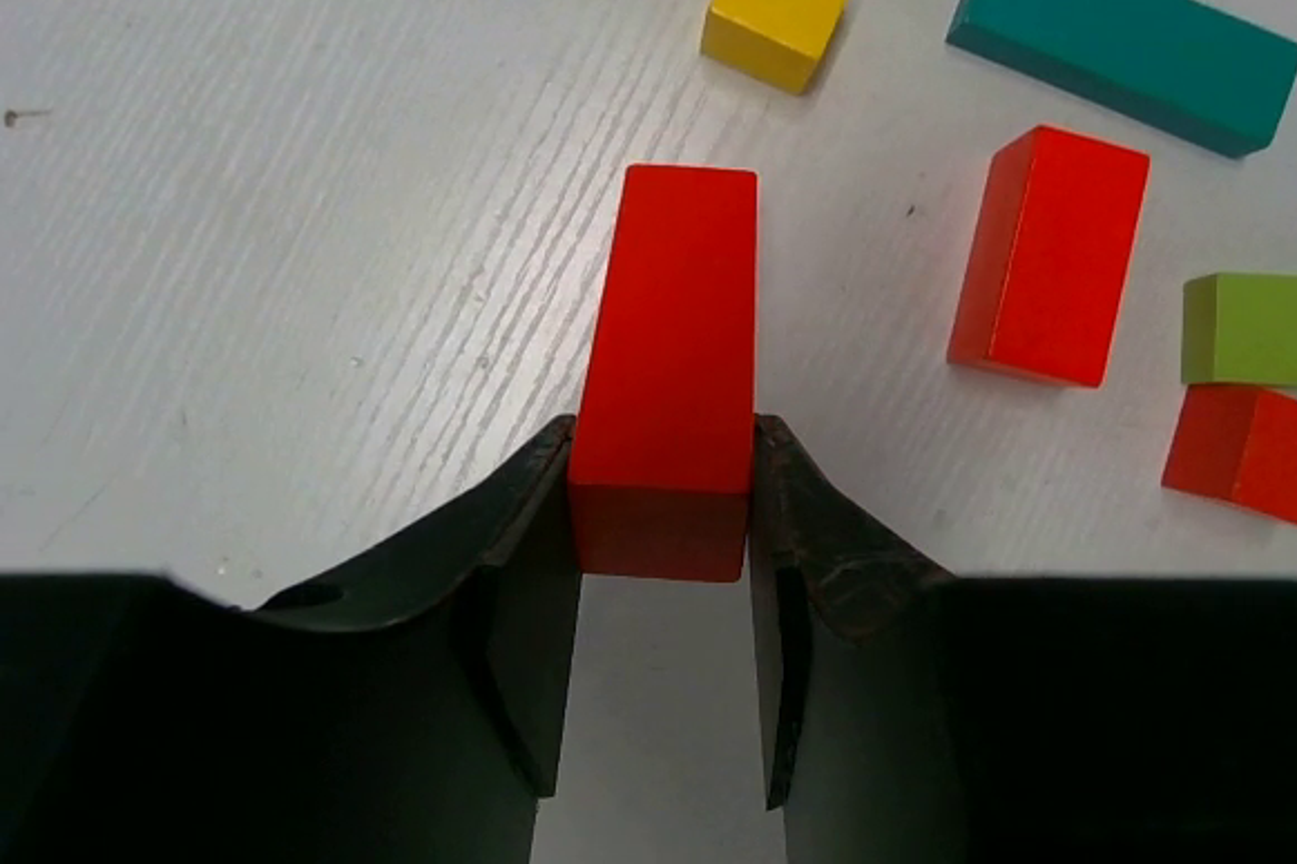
If a plate must go to the left of both the teal bar at (1054, 14) and the lime bar at (1257, 329) in the image, which one must it go beside, the teal bar at (1054, 14) or the lime bar at (1257, 329)?
Answer: The teal bar
If the teal bar at (1054, 14) is the target, which direction of camera turn would worsen the aim, left or right?
Answer: Left
From the camera's viewpoint, should the lime bar at (1257, 329) be moved left or right to close the sideways gap to the long red bar at (661, 456)?
Answer: Left
In pixel coordinates where y counts downward from the top row, which of the long red bar at (661, 456) or the teal bar at (1054, 14) has the smaller y value?
Answer: The teal bar
Sorting by position in the frame with the lowest in the image listed first, which of the teal bar at (1054, 14) or the lime bar at (1257, 329) comes first?
Answer: The lime bar
Suppose the teal bar at (1054, 14) and the long red bar at (661, 456) were aligned directly in front of the lens, one behind the other. Which would be hidden, the teal bar at (1054, 14) or the long red bar at (661, 456)?
Answer: The teal bar
